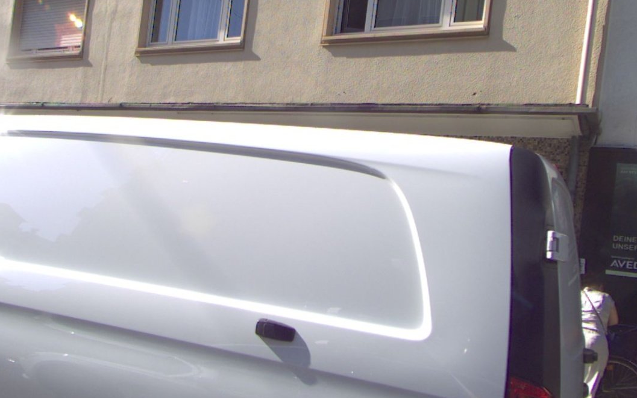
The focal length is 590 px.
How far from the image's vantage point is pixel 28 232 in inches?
90.6

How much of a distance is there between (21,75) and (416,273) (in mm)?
12296

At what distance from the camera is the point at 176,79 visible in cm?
995

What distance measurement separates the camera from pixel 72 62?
11181mm

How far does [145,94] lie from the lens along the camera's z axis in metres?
10.3

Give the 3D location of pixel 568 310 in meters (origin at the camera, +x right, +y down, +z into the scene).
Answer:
(0.64, 0.28, 1.59)

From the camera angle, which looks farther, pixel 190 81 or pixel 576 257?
pixel 190 81

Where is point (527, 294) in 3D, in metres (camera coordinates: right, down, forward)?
(0.51, 0.23, 1.52)

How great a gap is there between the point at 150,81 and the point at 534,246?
9691mm

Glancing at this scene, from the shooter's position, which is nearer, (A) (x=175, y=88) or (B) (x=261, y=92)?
(B) (x=261, y=92)

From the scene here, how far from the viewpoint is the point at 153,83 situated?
402 inches

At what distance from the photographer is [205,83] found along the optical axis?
9688 mm

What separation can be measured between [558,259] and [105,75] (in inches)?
418

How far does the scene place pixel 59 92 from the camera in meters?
11.3

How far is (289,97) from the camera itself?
8.93m

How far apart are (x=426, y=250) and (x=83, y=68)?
1074 centimetres

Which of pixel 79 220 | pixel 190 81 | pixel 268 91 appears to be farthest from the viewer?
pixel 190 81

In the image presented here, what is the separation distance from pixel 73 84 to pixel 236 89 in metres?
3.79

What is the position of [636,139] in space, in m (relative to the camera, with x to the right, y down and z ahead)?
(3.45, -0.62, 6.92)

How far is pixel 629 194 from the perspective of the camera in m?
6.86

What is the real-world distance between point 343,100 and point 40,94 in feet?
21.7

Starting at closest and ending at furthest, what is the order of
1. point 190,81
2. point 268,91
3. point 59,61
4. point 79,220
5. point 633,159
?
point 79,220, point 633,159, point 268,91, point 190,81, point 59,61
